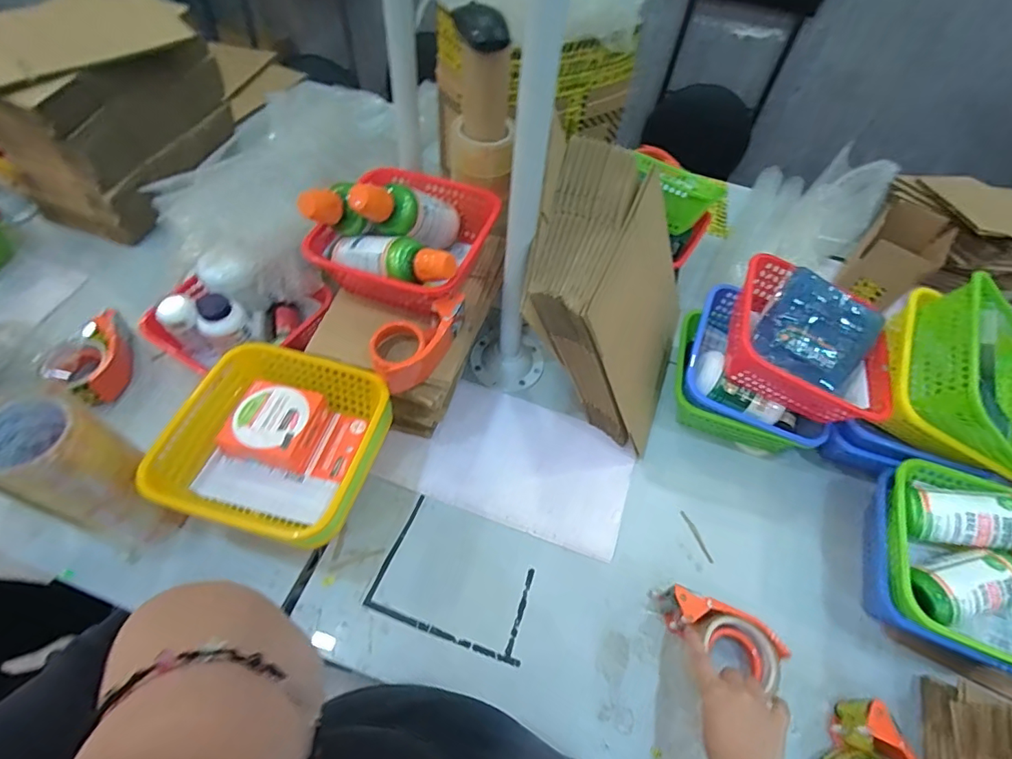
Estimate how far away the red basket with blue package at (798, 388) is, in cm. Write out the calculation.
Opposite edges: (797, 267), (797, 414)
Real size ≈ 21.4 cm
Apparent size = 414 - 267 = 147 px
Focal length ≈ 490 px
Distance = focal length · real size / apparent size = 490 · 21.4 / 147 = 71.3 cm
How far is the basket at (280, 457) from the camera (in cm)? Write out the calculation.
Opposite edges: (171, 418), (368, 477)
Real size ≈ 25.6 cm
Apparent size = √((368 - 171)² + (477 - 418)²) = 206 px
Distance = focal length · real size / apparent size = 490 · 25.6 / 206 = 60.9 cm
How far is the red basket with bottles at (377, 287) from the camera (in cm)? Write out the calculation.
Opposite edges: (313, 226), (468, 277)
Real size ≈ 23.0 cm
Apparent size = √((468 - 313)² + (277 - 226)²) = 163 px
Distance = focal length · real size / apparent size = 490 · 23.0 / 163 = 69.1 cm
